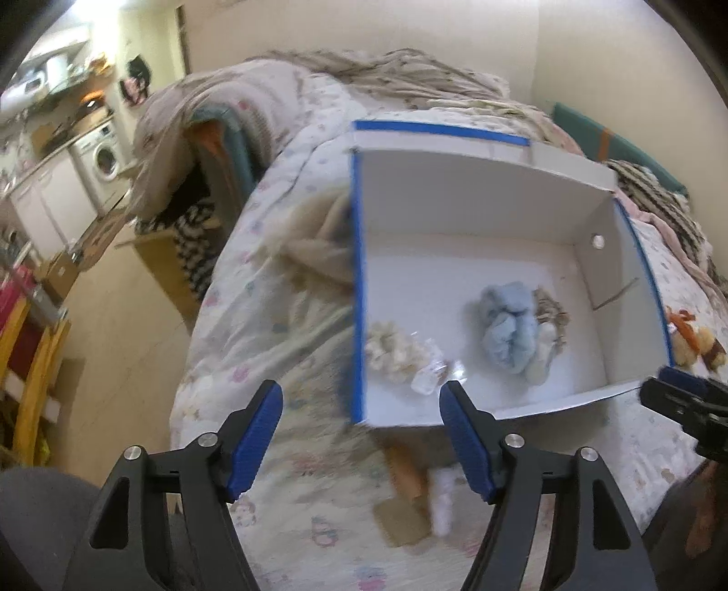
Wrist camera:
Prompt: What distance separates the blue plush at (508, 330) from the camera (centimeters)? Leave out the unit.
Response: 24

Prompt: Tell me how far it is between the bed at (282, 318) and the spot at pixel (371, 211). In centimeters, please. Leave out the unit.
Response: 16

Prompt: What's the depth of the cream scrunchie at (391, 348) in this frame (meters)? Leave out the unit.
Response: 0.26

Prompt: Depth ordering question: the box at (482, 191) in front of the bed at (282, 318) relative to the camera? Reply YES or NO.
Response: YES

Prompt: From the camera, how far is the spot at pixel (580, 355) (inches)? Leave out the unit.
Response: 11

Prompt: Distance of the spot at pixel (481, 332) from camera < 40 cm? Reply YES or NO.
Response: YES

